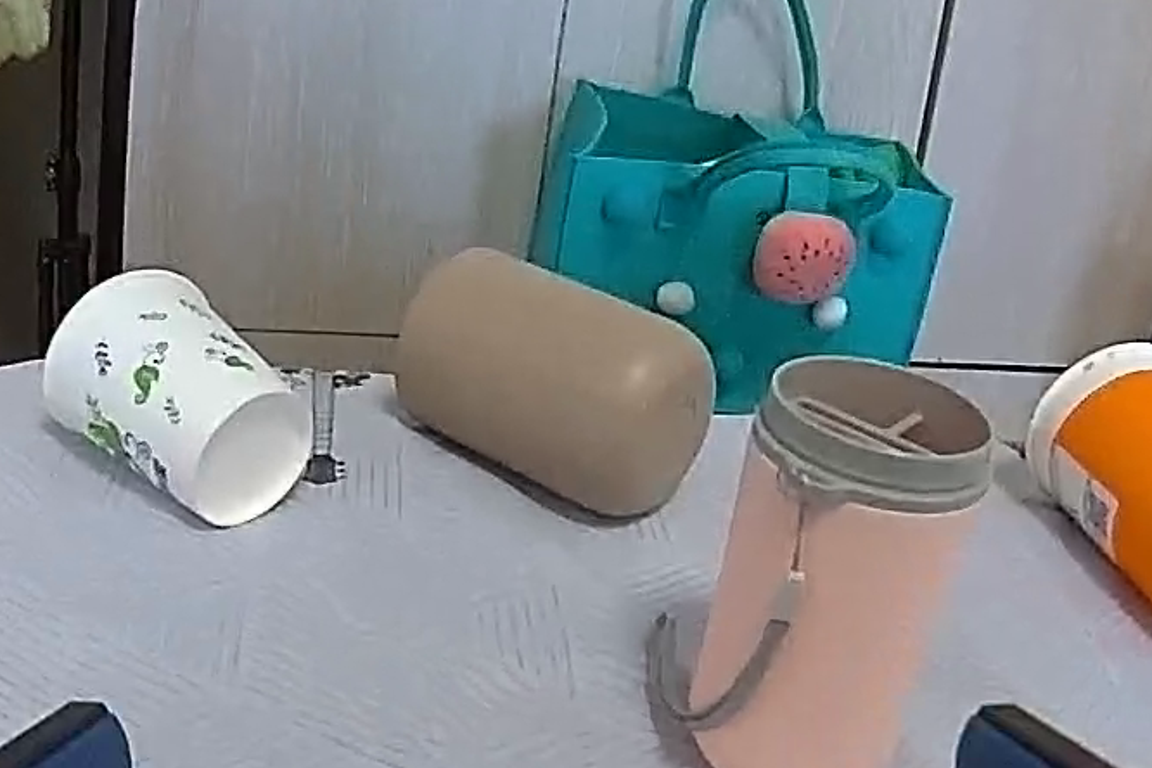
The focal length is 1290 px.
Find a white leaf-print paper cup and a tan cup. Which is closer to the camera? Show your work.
White leaf-print paper cup: at (179, 421), depth ≈ 40.7 cm
Tan cup: at (559, 381), depth ≈ 45.5 cm
Compare the depths: 40.7 < 45.5
Answer: white leaf-print paper cup
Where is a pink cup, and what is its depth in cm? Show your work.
Position in the image: (819, 602)
Edge pixels: (726, 548), (934, 623)
Size in pixels = √((934 − 726)² + (623 − 548)²) = 221 px
Real size ≈ 5.6 cm
Depth = focal length × real size ÷ size in pixels = 1290 × 5.6 ÷ 221 = 32.7 cm
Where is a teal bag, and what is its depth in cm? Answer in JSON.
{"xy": [741, 239], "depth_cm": 90.7}
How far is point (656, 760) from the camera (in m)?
0.350
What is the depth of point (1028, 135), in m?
1.152
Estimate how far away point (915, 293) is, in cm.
96.0
